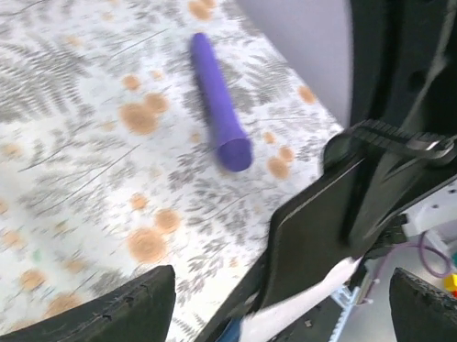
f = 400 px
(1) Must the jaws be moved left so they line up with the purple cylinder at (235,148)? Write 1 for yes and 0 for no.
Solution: 1
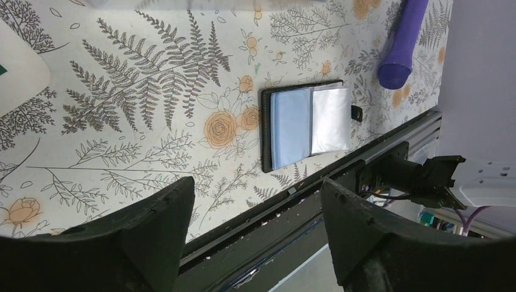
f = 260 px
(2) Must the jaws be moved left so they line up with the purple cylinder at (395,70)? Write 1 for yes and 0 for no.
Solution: 0
